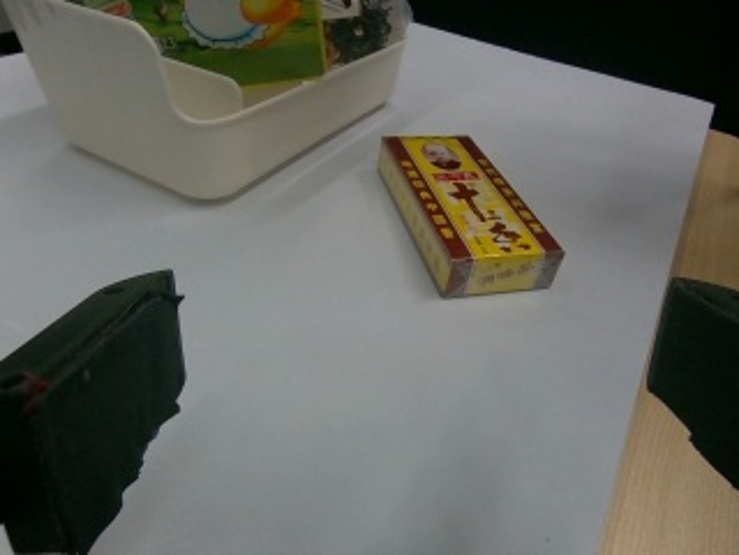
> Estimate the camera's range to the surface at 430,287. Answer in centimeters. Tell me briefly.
In this image, the depth of the surface at 430,287 is roughly 24.1 centimeters.
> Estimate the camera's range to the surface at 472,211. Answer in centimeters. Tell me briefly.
In this image, the depth of the surface at 472,211 is roughly 25.0 centimeters.
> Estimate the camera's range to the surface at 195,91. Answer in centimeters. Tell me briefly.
In this image, the depth of the surface at 195,91 is roughly 25.5 centimeters.
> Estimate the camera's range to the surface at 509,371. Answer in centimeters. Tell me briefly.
In this image, the depth of the surface at 509,371 is roughly 20.7 centimeters.
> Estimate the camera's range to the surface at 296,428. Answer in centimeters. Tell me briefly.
In this image, the depth of the surface at 296,428 is roughly 17.6 centimeters.
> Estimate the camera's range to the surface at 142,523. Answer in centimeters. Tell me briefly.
In this image, the depth of the surface at 142,523 is roughly 14.7 centimeters.
